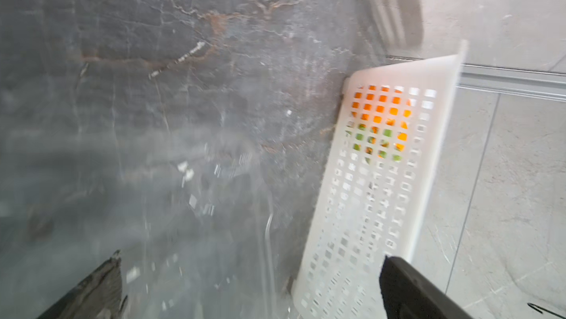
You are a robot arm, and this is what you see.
- Quick one: depth of the white basket at (389, 211)? No need to be exact.
- 26 cm.
- Lateral offset, tool tip to the white basket at (389, 211)? No need to be exact.
- 13 cm right.
